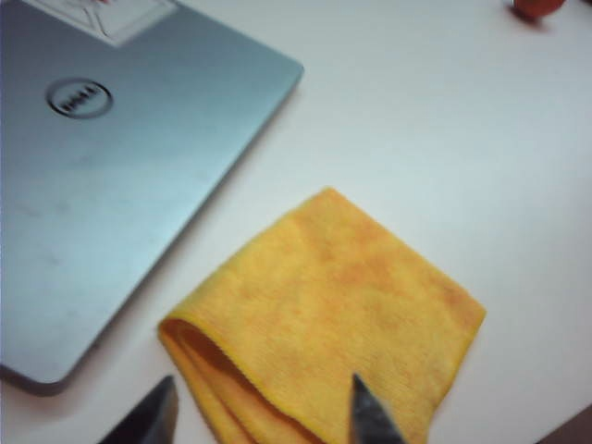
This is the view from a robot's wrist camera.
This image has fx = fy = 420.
Operator: How should the TCP move vertically in its camera image, up or down, to point straight at the white sticker? Tell me briefly.
Robot: Direction: up.
Operator: Tell me which way, left or right, the TCP should go for the white sticker. Tell me briefly.
Robot: Left, no doubt.
Operator: Along the gripper's forward direction, how far do the fingertips have left to the white sticker? Tell me briefly.
Robot: That'd be 31.9 centimeters.
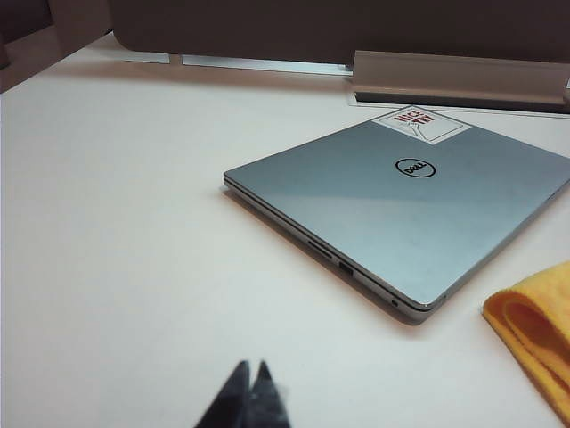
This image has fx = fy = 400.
Operator: Tell me which way, left or right, the TCP should go for the laptop. Tell me briefly.
Robot: Right, no doubt.
Operator: Along the gripper's forward direction, how far do the fingertips have left to the laptop? Tell me briefly.
Robot: That'd be 26.6 centimeters.
